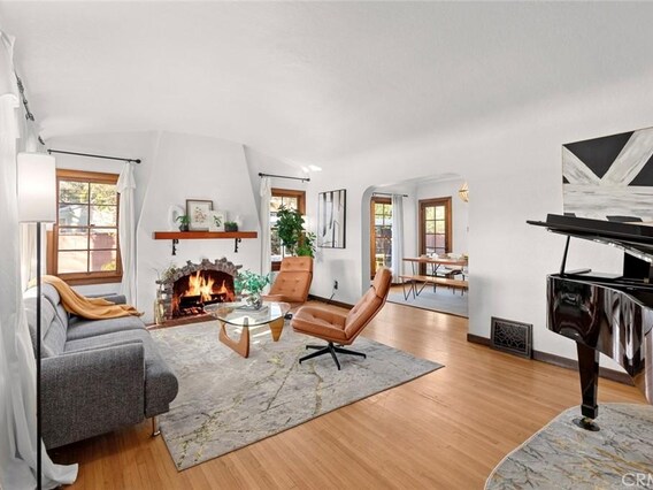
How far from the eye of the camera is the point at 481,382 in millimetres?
3068

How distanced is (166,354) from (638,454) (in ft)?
13.1

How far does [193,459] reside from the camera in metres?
1.97

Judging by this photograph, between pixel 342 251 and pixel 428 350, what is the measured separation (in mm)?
2725

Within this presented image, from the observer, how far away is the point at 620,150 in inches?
117

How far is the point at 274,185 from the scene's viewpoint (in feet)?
21.9

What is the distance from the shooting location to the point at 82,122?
4.35 m

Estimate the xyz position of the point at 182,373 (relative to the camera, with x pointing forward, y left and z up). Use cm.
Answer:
(322, 139, -123)

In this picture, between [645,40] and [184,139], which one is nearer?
[645,40]

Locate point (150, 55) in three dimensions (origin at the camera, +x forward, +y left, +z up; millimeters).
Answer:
(2878, 1518, 1625)

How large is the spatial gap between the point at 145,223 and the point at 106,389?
12.0 ft

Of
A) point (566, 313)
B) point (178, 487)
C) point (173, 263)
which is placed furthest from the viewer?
point (173, 263)

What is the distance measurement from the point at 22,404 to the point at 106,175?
14.1 feet

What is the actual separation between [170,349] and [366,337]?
7.76ft

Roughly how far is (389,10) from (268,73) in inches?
52.6

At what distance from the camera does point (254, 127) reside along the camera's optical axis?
4850 millimetres

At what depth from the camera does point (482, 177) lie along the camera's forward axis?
407 centimetres

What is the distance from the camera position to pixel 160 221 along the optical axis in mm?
5241

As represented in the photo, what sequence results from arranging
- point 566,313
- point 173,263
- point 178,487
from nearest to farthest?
point 178,487
point 566,313
point 173,263

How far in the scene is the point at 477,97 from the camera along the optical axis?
10.8 feet

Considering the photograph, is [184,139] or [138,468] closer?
[138,468]

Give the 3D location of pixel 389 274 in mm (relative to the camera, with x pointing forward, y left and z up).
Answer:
(3402, -629, -296)
